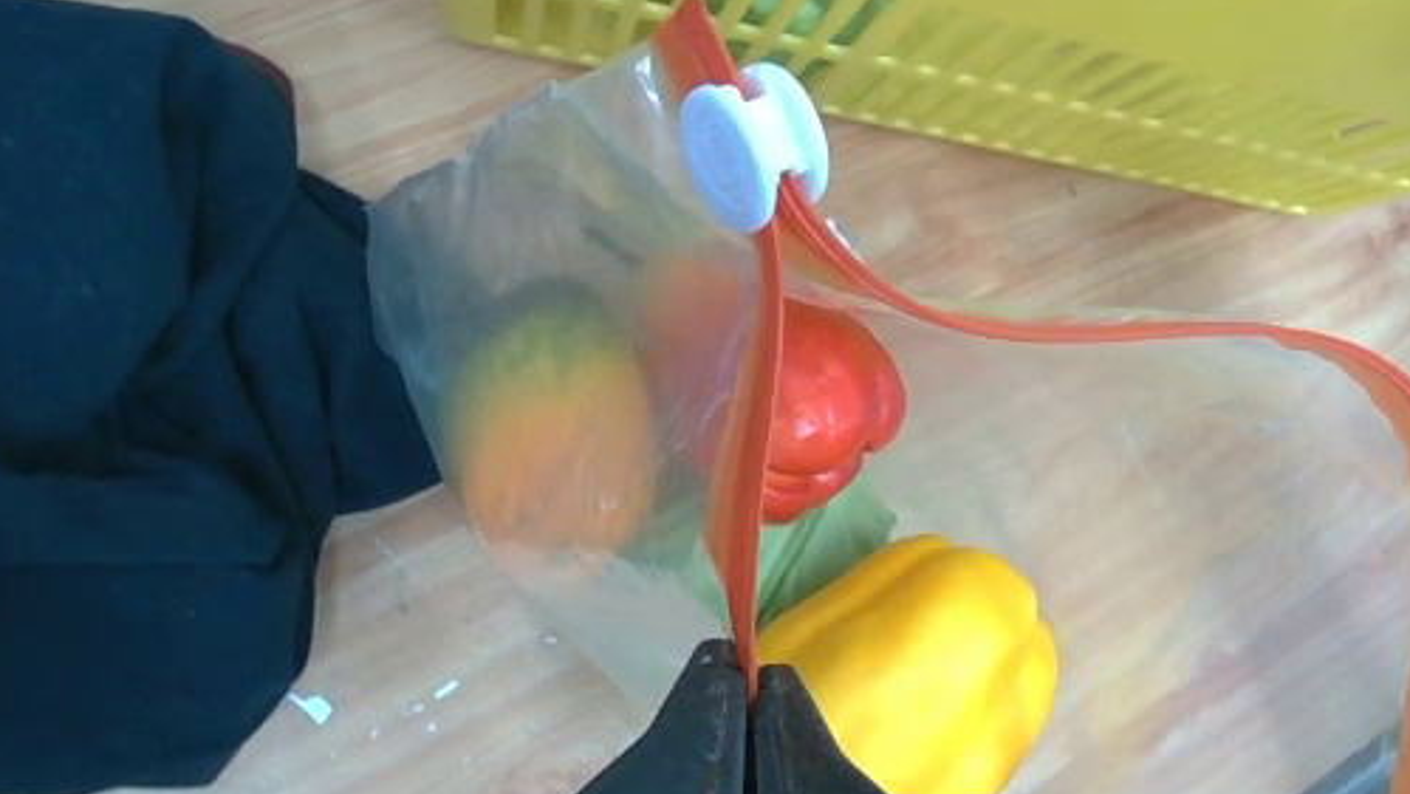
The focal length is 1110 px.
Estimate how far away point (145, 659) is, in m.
0.280
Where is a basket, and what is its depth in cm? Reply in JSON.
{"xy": [1298, 29], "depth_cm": 31.6}
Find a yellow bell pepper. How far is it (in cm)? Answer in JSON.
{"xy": [922, 656], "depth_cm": 27.1}
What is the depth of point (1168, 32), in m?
0.324
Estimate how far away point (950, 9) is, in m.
0.320
